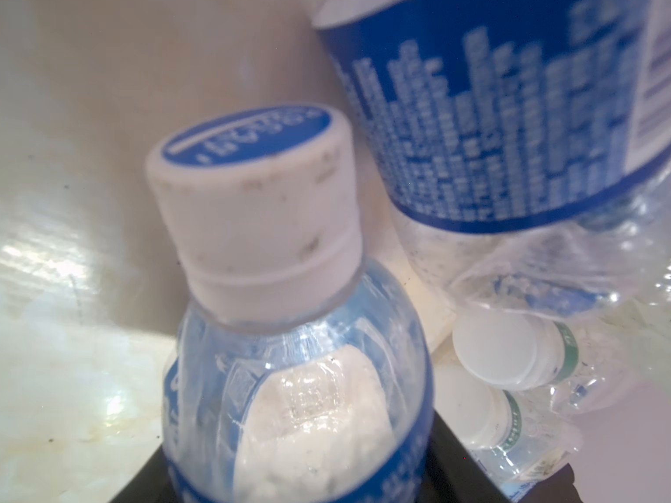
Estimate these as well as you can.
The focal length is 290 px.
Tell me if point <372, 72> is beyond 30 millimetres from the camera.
yep
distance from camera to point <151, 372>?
approx. 97 millimetres
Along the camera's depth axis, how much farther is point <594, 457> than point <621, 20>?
approx. 517 millimetres
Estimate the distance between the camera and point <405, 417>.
approx. 68 millimetres
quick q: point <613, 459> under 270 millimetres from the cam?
nope
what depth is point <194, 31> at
approx. 57 millimetres
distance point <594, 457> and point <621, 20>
approx. 736 millimetres
